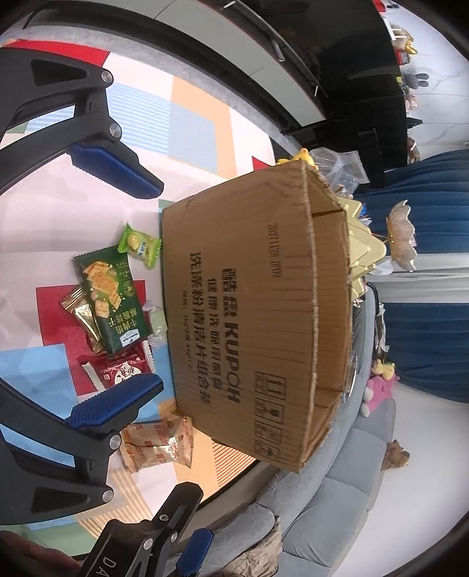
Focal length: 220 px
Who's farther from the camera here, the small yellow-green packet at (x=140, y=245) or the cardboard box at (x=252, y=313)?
small yellow-green packet
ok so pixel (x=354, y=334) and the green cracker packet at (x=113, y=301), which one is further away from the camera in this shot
pixel (x=354, y=334)
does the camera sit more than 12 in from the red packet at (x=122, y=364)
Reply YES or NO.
NO.
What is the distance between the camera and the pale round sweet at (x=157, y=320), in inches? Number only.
8.0
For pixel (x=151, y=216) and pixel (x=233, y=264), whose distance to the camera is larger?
pixel (x=151, y=216)
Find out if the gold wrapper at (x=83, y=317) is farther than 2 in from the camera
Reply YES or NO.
YES.
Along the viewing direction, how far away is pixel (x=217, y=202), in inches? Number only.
6.2
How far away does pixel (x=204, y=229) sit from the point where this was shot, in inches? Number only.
6.6
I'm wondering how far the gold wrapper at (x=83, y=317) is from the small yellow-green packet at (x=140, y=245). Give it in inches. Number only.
3.2
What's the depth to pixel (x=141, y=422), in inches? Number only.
7.5
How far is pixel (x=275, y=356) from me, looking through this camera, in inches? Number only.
5.2
